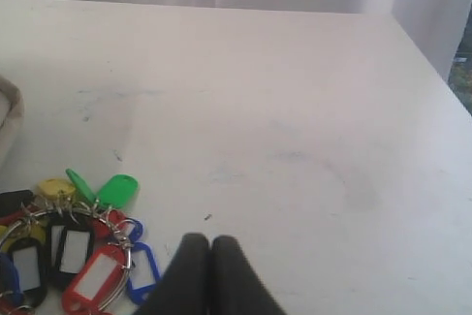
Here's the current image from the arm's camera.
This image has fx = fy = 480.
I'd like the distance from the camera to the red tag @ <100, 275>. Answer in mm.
Around 300 mm
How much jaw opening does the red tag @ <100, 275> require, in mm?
Around 23 mm
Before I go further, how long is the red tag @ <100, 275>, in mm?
Around 49 mm
